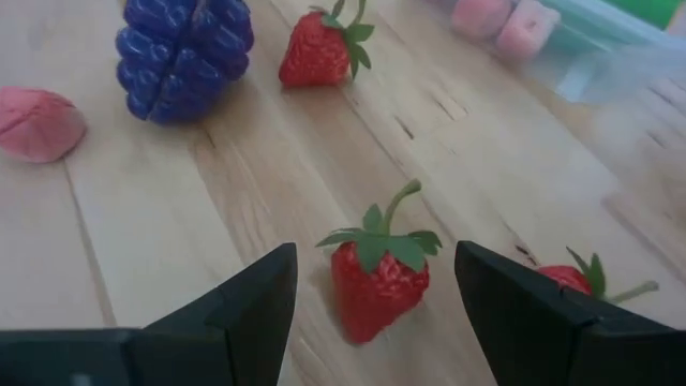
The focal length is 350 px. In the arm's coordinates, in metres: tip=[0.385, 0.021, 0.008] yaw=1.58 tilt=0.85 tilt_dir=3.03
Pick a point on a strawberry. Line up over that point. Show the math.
Strawberry: at (376, 272)
Spot straight below the gripper: (377, 254)
Error right in the image ~ -0.001 m
Error up in the image ~ -0.006 m
Image right, in the arm's axes = (cos(yaw), sin(yaw)) = (cos(1.58), sin(1.58)) = (-0.009, 1.000)
Image up, in the arm's axes = (-sin(yaw), cos(yaw)) = (-1.000, -0.009)
Move = error right * image right + error up * image up = -0.001 * (-0.009, 1.000) + (-0.006) * (-1.000, -0.009) = (0.006, -0.001) m
Target = tip + move = (0.385, 0.021) + (0.006, -0.001) = (0.391, 0.020) m
Distance to move = sqrt(0.006**2 + (-0.001)**2) = 0.006 m
Lined up before moving (within 0.02 m)? 0.006 < 0.02, so yes
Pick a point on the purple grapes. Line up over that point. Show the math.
Purple grapes: at (184, 54)
Spot straight below the gripper: (377, 254)
Error right in the image ~ -0.071 m
Error up in the image ~ 0.073 m
Image right, in the arm's axes = (cos(yaw), sin(yaw)) = (cos(1.58), sin(1.58)) = (-0.009, 1.000)
Image up, in the arm's axes = (-sin(yaw), cos(yaw)) = (-1.000, -0.009)
Move = error right * image right + error up * image up = -0.071 * (-0.009, 1.000) + 0.073 * (-1.000, -0.009) = (-0.072, -0.072) m
Target = tip + move = (0.385, 0.021) + (-0.072, -0.072) = (0.313, -0.051) m
Distance to move = sqrt((-0.072)**2 + (-0.072)**2) = 0.102 m
Lined up before moving (within 0.02 m)? 0.102 >= 0.02, so no
